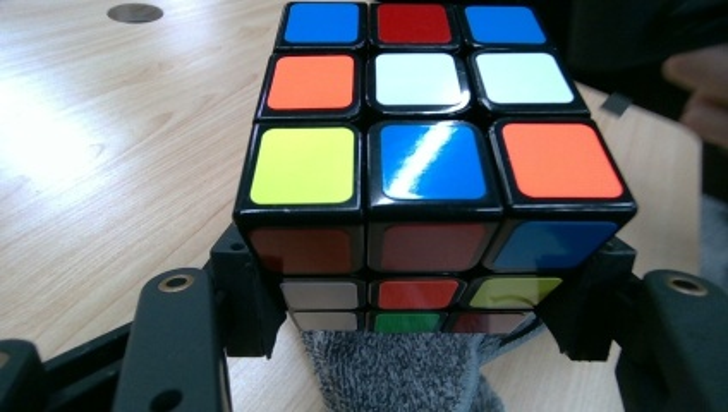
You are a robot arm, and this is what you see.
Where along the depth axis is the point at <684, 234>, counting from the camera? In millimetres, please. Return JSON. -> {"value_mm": 261}
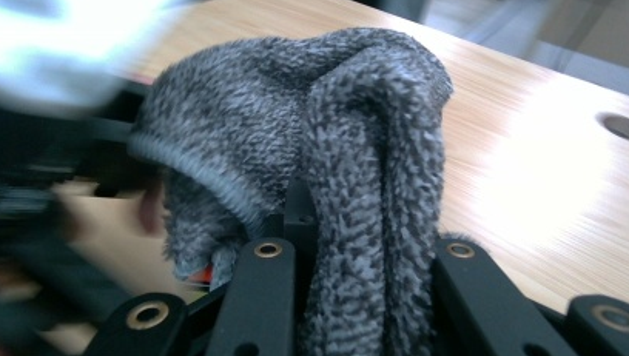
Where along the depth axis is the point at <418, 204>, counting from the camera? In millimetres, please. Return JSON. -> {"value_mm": 72}
